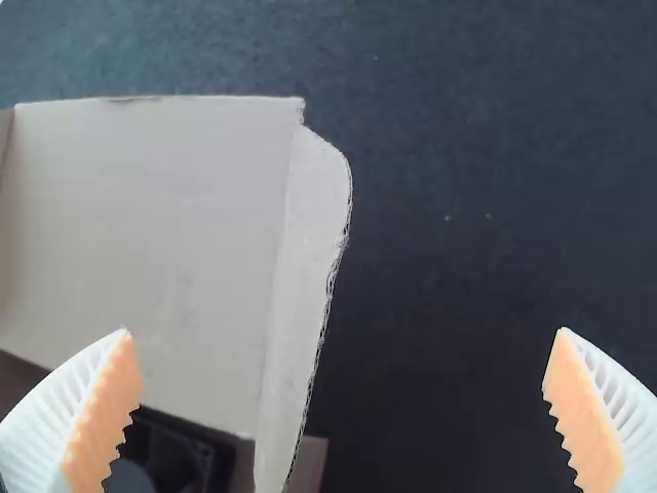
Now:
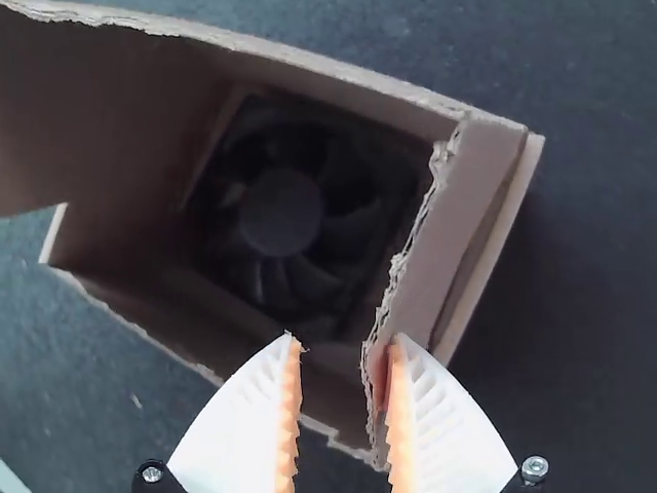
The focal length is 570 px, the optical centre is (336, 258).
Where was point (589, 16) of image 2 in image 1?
[413, 258]
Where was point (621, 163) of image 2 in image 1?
[439, 419]
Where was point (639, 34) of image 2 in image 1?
[470, 265]
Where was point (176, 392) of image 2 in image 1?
out of view
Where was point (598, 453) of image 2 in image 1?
out of view
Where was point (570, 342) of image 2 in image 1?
out of view
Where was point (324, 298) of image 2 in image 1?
out of view
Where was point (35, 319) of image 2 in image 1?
out of view
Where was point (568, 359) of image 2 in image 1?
out of view
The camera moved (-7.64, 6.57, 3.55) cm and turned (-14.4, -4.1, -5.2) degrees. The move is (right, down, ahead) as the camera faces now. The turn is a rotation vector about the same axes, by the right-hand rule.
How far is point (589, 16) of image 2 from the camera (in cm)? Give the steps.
Same point in image 1: (413, 258)
Lens distortion: too large to triangulate
Depth by eye ≈ 26.2 cm
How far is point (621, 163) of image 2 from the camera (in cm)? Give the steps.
Same point in image 1: (439, 419)
Lens distortion: too large to triangulate
Depth by eye ≈ 25.0 cm
